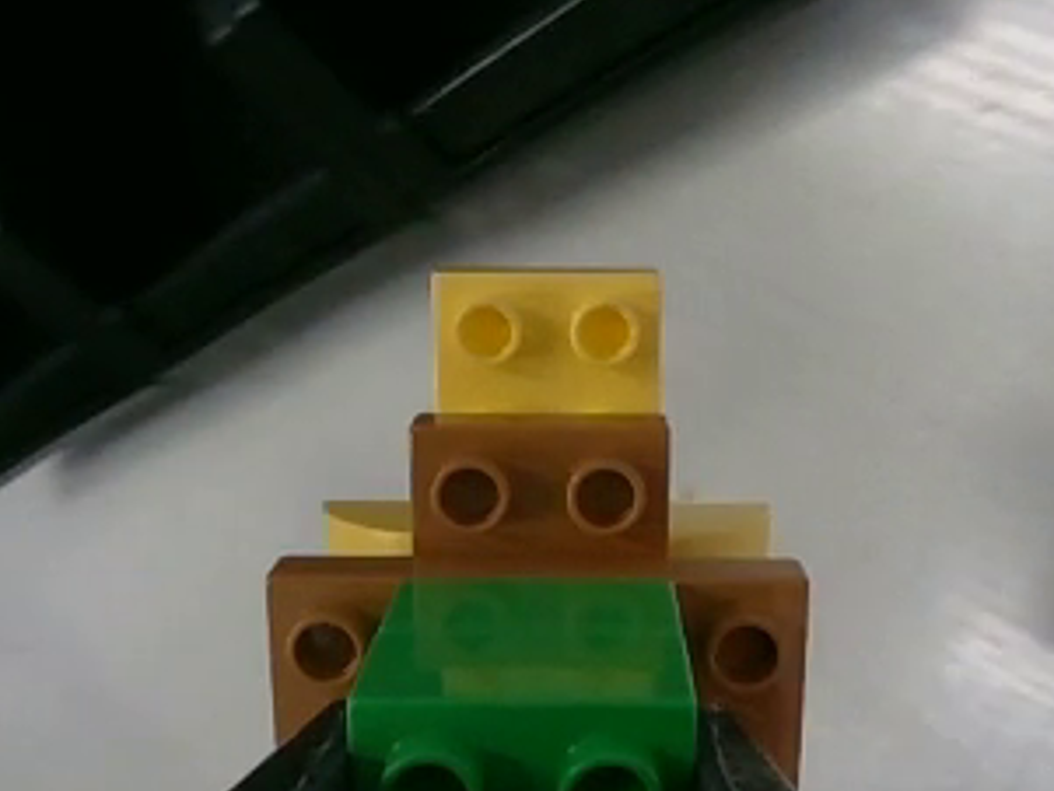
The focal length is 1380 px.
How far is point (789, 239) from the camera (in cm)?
31.1
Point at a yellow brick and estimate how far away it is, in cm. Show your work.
Location: (548, 341)
Endpoints: (439, 341), (660, 341)
Span in pixels = 660 - 439 = 221 px
Actual span: about 3.0 cm
Distance = focal length * actual span / span in pixels = 1380 * 3.0 / 221 = 18.7 cm
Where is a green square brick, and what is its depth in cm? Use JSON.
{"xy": [527, 726], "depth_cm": 12.6}
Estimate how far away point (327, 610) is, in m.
0.158
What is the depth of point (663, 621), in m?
0.150
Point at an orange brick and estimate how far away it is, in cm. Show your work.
Location: (519, 491)
Endpoints: (414, 495), (667, 495)
Span in pixels = 667 - 414 = 253 px
Actual span: about 3.1 cm
Distance = focal length * actual span / span in pixels = 1380 * 3.1 / 253 = 16.9 cm
